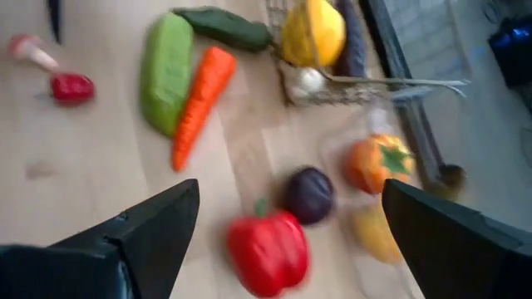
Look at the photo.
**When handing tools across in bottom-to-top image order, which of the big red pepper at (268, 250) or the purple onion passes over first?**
the big red pepper

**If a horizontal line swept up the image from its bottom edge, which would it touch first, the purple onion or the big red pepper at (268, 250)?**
the big red pepper

